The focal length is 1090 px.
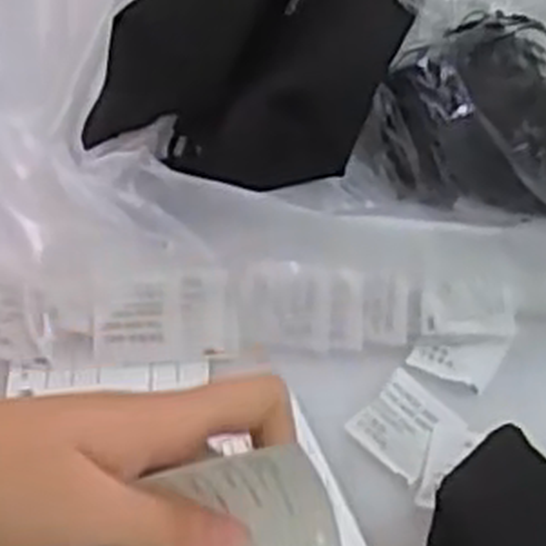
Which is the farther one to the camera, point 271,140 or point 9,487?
point 271,140

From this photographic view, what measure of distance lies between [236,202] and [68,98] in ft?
0.373

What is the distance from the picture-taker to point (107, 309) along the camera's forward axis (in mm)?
493

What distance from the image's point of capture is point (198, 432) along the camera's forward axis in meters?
0.322

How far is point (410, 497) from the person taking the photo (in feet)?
1.453

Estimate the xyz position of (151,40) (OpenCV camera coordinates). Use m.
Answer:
(-0.052, -0.101, 0.490)

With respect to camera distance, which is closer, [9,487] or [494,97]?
[9,487]

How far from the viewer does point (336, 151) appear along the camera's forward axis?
49.5 cm

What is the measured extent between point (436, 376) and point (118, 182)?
0.160 m

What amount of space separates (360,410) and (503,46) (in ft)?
0.558

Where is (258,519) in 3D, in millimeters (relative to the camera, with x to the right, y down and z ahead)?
(-4, 74, 325)

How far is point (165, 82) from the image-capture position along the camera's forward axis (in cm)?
49.6

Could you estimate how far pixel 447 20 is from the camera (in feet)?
1.707

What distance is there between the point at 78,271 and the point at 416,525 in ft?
0.599

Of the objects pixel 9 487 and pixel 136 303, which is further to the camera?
pixel 136 303

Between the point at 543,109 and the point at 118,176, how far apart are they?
0.186 meters

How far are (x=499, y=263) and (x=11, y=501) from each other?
255 millimetres

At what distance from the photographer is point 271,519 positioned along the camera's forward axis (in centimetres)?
32.5

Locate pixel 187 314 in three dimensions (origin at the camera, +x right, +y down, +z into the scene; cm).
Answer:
(-3.8, 1.9, 49.3)

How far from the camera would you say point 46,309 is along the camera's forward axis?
19.35 inches

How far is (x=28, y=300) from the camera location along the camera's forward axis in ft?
1.609
